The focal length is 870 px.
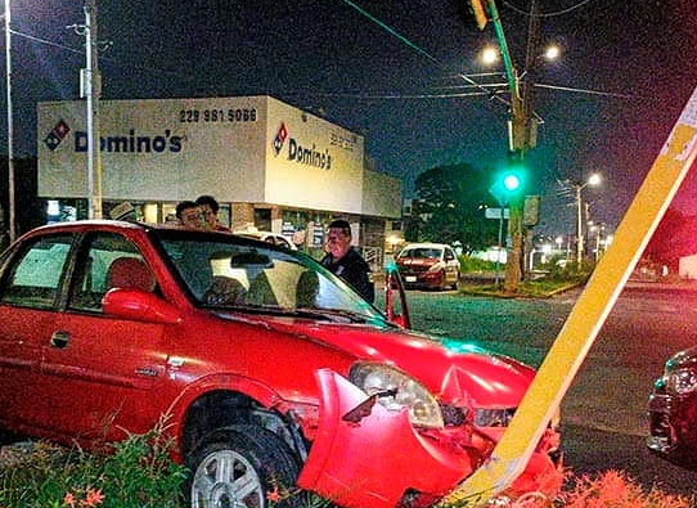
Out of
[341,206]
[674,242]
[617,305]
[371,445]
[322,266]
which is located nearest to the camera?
[371,445]

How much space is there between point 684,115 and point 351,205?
4151cm

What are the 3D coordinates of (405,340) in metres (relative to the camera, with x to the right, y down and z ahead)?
(0.31, 0.47, 4.72)

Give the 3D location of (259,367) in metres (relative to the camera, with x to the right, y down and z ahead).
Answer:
(-0.42, 0.54, 4.10)

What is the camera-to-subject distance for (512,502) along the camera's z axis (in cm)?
399

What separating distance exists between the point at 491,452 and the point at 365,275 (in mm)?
3711

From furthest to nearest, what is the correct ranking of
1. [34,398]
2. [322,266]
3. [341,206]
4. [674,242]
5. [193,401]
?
[674,242] > [341,206] > [322,266] > [34,398] > [193,401]

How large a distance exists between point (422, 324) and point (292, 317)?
1240 cm

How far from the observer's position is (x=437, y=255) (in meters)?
32.2

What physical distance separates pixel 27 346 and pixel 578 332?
10.9 ft

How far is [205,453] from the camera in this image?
4.10 m

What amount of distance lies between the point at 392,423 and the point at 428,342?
1173mm

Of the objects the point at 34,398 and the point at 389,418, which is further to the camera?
the point at 34,398

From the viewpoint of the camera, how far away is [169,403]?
4.43 m

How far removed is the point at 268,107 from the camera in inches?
1336

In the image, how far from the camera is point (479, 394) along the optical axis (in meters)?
4.41

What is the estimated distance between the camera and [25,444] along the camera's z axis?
262 inches

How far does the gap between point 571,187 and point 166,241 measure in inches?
2611

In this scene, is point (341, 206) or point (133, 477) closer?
point (133, 477)

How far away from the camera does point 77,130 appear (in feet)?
124

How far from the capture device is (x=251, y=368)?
162 inches

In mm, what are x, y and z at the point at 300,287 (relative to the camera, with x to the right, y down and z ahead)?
(-323, 226, 5840)

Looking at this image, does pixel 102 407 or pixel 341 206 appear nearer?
pixel 102 407
